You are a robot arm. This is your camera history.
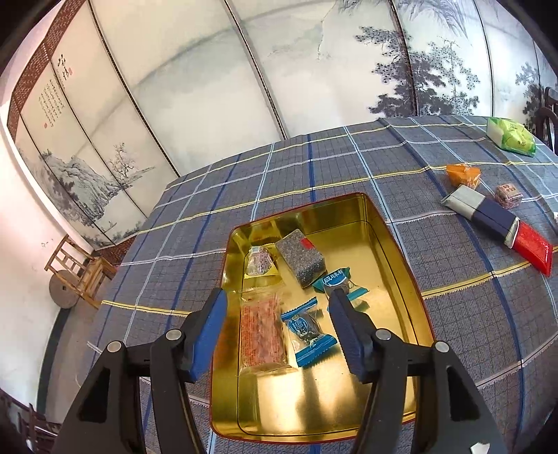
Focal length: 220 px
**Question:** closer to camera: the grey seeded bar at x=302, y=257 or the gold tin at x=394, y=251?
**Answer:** gold tin

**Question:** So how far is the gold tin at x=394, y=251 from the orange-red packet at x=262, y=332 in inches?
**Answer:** 5.7

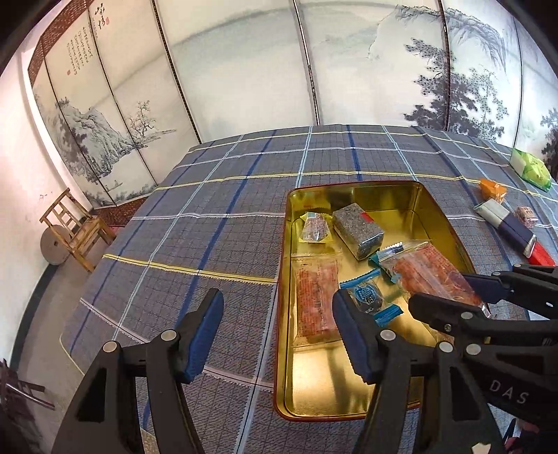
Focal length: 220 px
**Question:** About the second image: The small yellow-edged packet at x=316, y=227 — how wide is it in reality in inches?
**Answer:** 1.1

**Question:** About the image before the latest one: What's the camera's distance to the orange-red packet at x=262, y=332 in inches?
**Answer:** 7.4

